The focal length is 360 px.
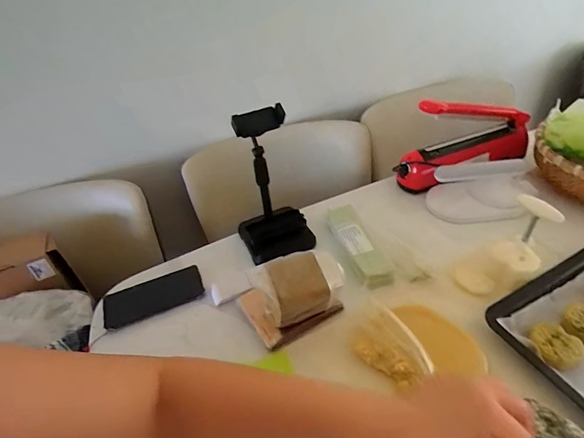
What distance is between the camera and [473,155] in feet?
2.513

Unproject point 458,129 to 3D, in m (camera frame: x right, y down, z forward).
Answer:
(0.470, -0.253, 1.018)

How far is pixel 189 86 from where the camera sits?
0.816m

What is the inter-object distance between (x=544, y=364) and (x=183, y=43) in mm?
676

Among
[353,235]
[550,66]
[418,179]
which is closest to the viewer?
[353,235]

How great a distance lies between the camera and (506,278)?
1.797ft

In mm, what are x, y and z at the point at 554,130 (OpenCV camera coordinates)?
(487, -165, 667)

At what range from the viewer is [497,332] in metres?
0.490

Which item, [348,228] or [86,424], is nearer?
[86,424]

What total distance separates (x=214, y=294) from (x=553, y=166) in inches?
26.08

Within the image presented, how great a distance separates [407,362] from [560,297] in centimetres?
26.6

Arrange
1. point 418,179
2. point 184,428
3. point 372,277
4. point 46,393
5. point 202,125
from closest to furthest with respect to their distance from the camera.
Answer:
point 46,393, point 184,428, point 372,277, point 418,179, point 202,125

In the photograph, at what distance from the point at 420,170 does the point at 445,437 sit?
572 millimetres

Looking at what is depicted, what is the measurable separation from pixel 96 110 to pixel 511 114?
1031mm

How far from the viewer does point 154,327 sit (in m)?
0.576

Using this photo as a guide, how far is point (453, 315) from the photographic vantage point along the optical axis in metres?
0.552

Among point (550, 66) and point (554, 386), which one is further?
point (550, 66)

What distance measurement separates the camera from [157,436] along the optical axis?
1.016ft

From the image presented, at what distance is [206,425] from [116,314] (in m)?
0.372

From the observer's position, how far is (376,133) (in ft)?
3.288

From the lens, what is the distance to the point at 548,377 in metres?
0.455

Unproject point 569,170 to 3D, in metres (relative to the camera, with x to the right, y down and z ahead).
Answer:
(0.501, -0.087, 0.650)

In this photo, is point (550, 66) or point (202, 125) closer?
point (202, 125)
